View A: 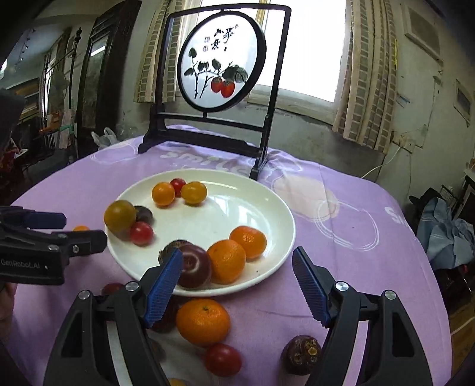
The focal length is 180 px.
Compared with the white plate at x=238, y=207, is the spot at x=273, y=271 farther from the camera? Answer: No
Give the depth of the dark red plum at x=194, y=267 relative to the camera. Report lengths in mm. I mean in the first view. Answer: 132
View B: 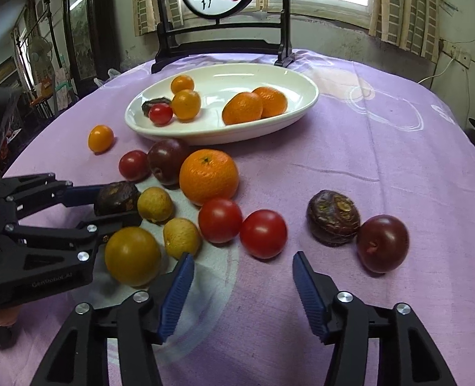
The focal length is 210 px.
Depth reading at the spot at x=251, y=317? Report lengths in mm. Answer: 109
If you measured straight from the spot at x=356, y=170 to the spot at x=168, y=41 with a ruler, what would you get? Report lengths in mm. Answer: 602
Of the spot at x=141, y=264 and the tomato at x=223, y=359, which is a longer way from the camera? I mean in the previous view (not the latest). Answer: spot at x=141, y=264
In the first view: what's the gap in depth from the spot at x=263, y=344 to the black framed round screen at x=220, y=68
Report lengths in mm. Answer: 223
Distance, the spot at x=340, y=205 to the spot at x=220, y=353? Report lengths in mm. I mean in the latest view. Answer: 123
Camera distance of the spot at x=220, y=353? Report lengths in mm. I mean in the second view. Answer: 94
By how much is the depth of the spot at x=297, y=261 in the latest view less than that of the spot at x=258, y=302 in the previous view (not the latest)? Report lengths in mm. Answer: 67
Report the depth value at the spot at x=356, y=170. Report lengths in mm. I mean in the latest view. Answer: 183
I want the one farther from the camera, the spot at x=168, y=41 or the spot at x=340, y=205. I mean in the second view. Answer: spot at x=168, y=41
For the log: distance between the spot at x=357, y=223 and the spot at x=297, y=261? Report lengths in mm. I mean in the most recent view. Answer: 56
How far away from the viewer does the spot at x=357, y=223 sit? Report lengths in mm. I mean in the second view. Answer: 126
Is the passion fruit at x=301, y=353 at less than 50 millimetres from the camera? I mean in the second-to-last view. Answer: No
